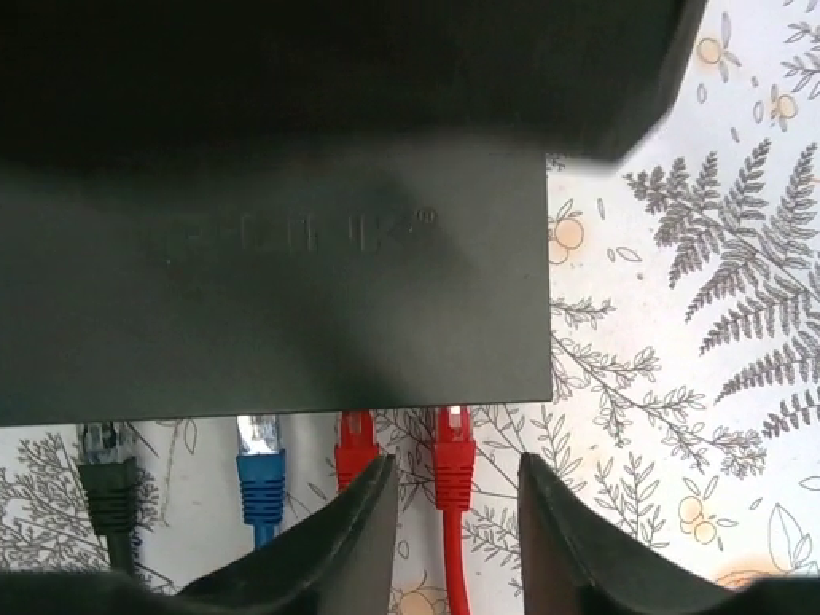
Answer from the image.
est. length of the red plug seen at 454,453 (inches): 1.3
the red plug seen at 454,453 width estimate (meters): 0.013
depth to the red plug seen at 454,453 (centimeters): 19.0
